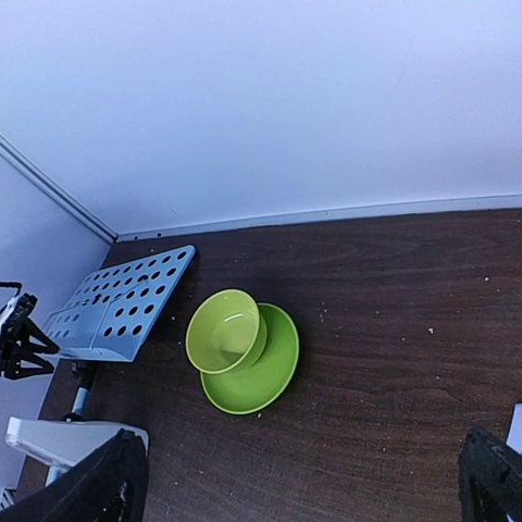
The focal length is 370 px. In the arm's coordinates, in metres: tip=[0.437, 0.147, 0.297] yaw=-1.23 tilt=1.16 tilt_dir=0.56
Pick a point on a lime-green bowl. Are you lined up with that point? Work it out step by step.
Lime-green bowl: at (226, 332)
Where the gripper would land if lowered straight down: (437, 485)
Offset right in the image ~ -0.239 m
Offset up in the image ~ 0.221 m
Image right, in the arm's axes = (cos(yaw), sin(yaw)) = (cos(-1.23), sin(-1.23)) = (0.334, -0.942)
Image up, in the arm's axes = (-sin(yaw), cos(yaw)) = (0.942, 0.334)
Move = offset right * image right + offset up * image up = -0.239 * (0.334, -0.942) + 0.221 * (0.942, 0.334) = (0.128, 0.299) m
Target = tip + move = (0.437, 0.147) + (0.128, 0.299) = (0.565, 0.446) m
Distance to move = sqrt(0.128**2 + 0.299**2) = 0.325 m
Lined up (within 0.02 m)? 0.325 >= 0.02, so no
